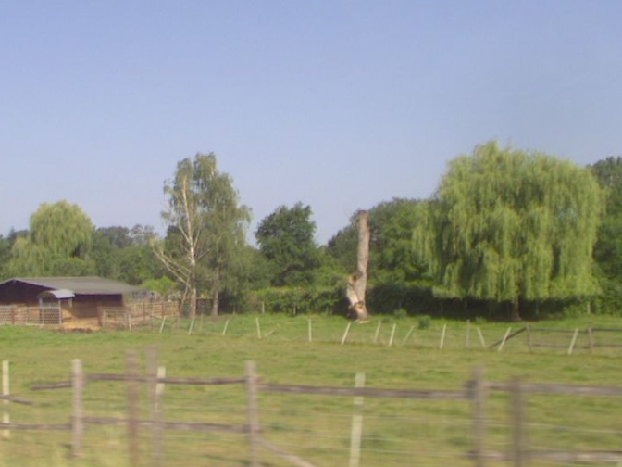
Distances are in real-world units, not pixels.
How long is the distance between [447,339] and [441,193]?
16.2 m

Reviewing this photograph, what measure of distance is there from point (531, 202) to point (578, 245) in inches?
167

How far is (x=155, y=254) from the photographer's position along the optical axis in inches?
3035

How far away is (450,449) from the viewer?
1536 centimetres

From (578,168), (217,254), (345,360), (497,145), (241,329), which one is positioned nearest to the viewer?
(345,360)

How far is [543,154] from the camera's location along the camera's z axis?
69.3m

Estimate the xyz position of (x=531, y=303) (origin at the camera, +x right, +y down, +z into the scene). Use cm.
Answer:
(1649, 532, 7440)

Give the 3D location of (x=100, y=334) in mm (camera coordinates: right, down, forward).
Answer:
(-14046, 6508, 59522)

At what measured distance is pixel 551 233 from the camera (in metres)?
67.1

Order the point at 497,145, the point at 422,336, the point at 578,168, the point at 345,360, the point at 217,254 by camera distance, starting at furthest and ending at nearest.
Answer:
1. the point at 217,254
2. the point at 497,145
3. the point at 578,168
4. the point at 422,336
5. the point at 345,360

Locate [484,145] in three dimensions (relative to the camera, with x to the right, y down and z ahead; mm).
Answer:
(12740, -6287, 73764)

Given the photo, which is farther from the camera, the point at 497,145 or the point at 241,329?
the point at 497,145

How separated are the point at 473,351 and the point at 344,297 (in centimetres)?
3417

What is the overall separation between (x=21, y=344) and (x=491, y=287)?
32.8 meters

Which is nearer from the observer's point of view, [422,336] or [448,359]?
[448,359]

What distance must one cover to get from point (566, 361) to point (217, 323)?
111 ft

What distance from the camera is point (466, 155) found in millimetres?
73974

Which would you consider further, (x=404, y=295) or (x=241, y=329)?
(x=404, y=295)

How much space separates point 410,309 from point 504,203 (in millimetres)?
12743

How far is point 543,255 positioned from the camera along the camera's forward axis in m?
65.8

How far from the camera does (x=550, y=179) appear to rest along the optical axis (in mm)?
67401

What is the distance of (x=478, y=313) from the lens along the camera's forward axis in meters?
75.8

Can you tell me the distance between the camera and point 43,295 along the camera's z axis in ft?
228
